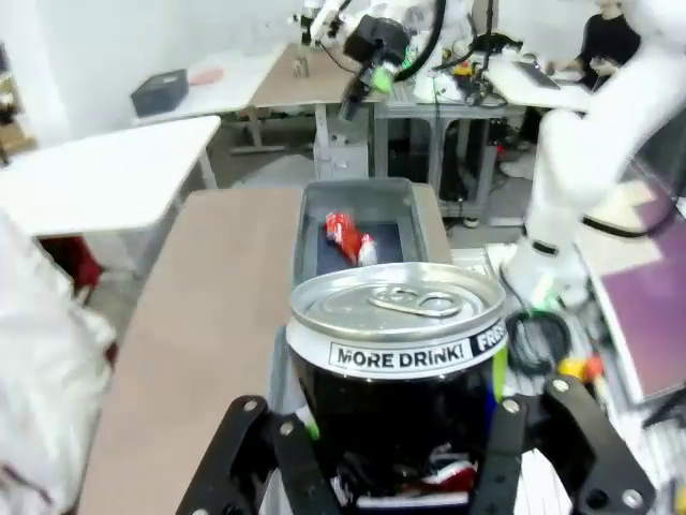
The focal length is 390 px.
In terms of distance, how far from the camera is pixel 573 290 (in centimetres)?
76.4

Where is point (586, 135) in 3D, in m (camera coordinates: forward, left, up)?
(0.512, -0.389, 0.204)

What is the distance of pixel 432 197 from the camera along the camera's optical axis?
866mm

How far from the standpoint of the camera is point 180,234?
0.80 m

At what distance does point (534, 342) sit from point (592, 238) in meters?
0.35

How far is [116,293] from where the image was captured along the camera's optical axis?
5.780 feet

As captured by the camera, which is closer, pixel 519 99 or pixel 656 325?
pixel 656 325

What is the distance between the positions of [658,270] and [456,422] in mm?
946

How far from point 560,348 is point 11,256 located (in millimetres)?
1025

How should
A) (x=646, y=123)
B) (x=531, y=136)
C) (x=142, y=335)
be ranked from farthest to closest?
1. (x=531, y=136)
2. (x=142, y=335)
3. (x=646, y=123)

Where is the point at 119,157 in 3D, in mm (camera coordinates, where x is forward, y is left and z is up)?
(1109, 742, 352)

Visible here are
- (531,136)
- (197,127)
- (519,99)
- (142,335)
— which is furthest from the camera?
(531,136)

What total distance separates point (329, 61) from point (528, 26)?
180.5cm

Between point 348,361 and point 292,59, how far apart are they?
2.22 meters

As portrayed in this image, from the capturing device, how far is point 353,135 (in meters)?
1.98

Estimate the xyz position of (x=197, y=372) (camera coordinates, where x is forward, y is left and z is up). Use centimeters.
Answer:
(56.7, 22.9, -17.2)

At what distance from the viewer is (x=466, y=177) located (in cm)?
195.8

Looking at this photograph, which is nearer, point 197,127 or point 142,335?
point 142,335

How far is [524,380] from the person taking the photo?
671 mm

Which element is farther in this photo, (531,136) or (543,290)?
(531,136)

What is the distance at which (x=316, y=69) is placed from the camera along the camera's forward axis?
1.82 metres

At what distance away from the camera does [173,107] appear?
1.55 metres

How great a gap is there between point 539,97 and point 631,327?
1.31 meters
